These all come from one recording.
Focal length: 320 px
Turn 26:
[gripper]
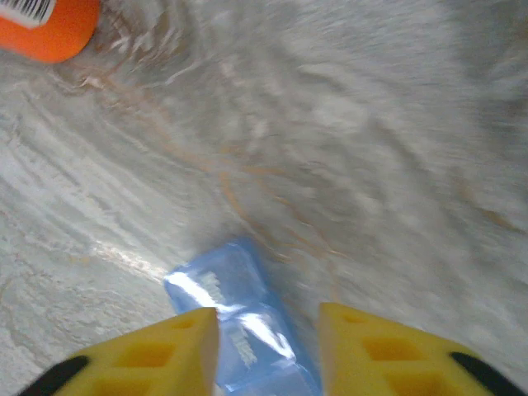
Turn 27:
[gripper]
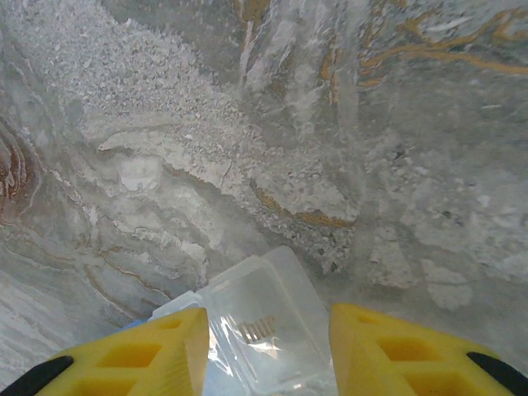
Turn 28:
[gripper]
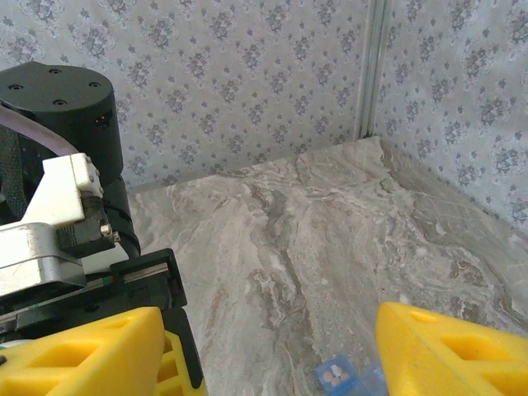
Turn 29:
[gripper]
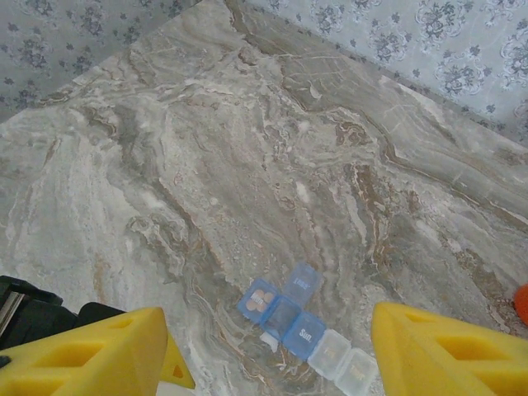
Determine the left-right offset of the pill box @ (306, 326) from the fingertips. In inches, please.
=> right 1.6 in
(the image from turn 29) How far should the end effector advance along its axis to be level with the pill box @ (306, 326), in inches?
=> 6.3 in
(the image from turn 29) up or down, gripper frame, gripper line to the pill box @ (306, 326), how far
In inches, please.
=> down 6.9 in
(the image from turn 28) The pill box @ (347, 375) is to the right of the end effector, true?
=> yes
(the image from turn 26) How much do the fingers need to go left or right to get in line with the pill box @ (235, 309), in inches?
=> left 0.5 in
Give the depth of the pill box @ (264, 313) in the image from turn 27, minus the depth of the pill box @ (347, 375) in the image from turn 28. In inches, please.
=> -9.2 in
